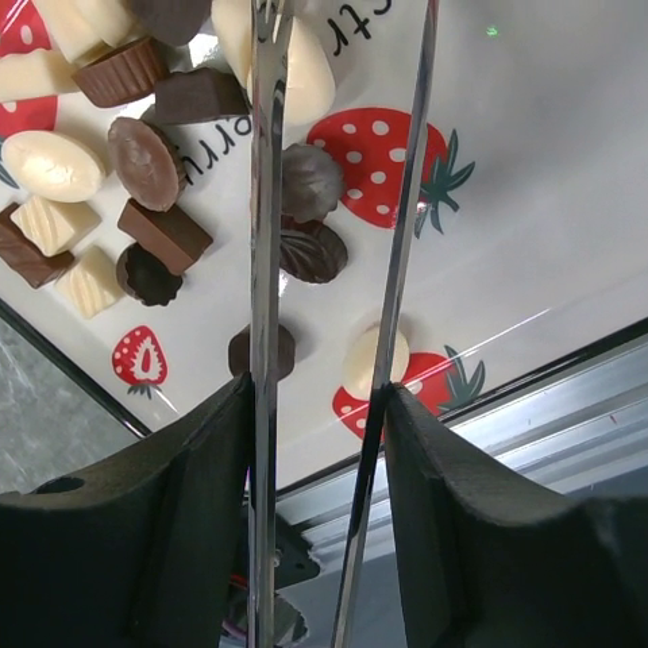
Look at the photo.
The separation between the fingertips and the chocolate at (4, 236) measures 17.8cm.
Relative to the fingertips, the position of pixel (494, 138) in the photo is higher.
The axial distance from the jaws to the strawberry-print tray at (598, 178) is 8.9cm.
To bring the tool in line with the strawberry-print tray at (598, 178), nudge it right.
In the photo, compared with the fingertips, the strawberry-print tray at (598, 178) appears higher.
